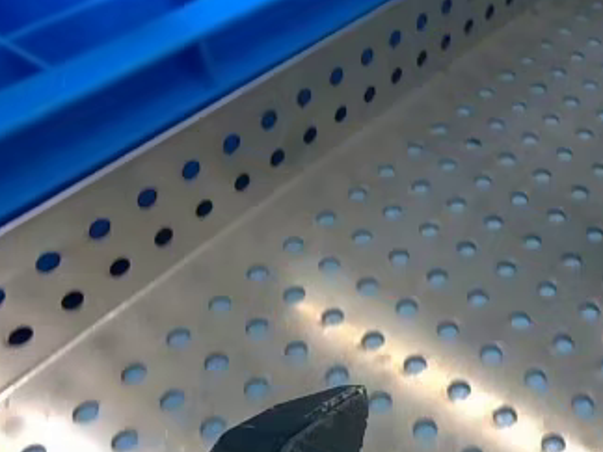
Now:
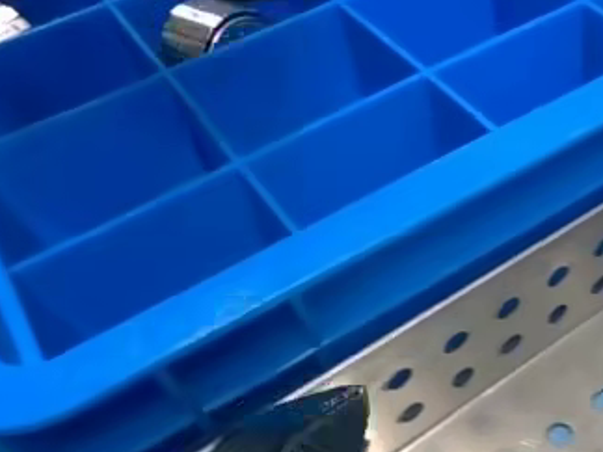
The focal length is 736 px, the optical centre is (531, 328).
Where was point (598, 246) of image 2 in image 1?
[184, 169]
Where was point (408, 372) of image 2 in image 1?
[0, 292]
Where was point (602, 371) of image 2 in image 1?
[217, 283]
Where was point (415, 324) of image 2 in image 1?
out of view
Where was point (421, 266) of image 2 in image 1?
out of view
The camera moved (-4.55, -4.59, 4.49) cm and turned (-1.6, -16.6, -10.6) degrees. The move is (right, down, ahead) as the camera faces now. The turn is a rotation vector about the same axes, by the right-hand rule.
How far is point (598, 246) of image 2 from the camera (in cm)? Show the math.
Match in image 1: (184, 169)
Lens distortion: small
Corrected for the turn = (184, 169) rotated by (1.6, 16.6, 10.6) degrees = (450, 123)
Disparity in x = 450 − 598 = -148 px
Pixels from centre = 450 − 531 = -81 px
Depth = (focal length × move right − pixels from centre × move ahead) / disparity = (736 × (-4.55) − (-81) × 4.49) / (-148) = (-3348.8 − (-363.69)) / (-148) = -2985.11 / (-148) = 20.2 cm
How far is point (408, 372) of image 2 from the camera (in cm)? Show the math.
Match in image 1: (0, 292)
Lens distortion: too large to triangulate
Depth ≈ 17.6 cm
